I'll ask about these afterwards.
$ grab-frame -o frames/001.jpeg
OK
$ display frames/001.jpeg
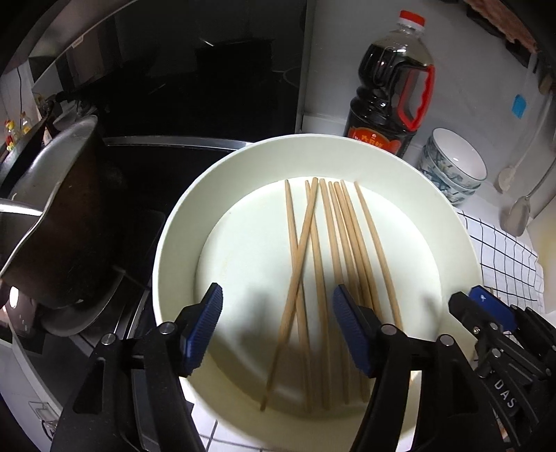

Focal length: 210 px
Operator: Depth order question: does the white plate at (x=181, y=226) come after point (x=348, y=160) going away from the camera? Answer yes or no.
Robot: No.
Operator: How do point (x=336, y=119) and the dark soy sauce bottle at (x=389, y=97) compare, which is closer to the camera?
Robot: The dark soy sauce bottle at (x=389, y=97).
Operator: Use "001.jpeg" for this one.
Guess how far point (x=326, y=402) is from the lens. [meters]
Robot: About 0.132 m.
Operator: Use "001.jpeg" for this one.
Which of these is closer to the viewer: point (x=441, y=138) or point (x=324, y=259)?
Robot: Point (x=324, y=259).
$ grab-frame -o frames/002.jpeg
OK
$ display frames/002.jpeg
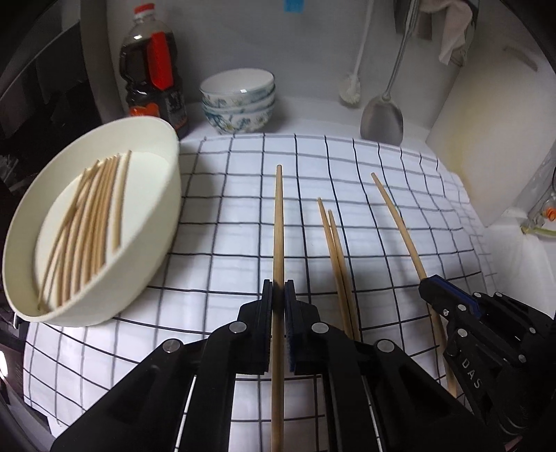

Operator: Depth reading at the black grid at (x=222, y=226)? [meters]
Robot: About 0.229 m.
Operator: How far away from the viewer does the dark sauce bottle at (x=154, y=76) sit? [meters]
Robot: About 0.216 m.
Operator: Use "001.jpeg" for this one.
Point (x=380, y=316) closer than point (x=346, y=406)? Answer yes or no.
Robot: No.
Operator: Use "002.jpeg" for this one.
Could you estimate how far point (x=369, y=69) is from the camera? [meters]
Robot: About 0.297 m.
